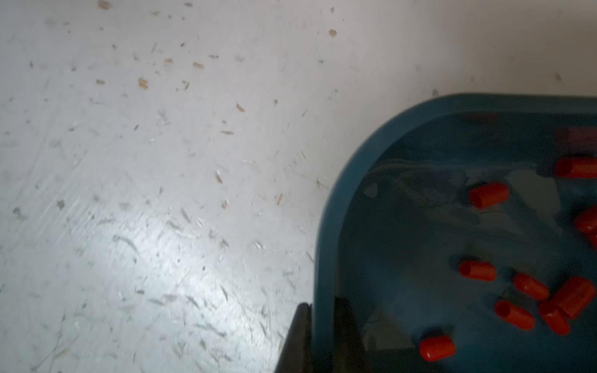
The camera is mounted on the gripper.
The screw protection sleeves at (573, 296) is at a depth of thirteen centimetres.
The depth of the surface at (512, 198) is fourteen centimetres.
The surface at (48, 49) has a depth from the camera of fourteen centimetres.
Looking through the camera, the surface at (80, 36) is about fourteen centimetres away.
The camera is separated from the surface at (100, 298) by fifteen centimetres.
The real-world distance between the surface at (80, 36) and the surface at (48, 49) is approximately two centimetres.
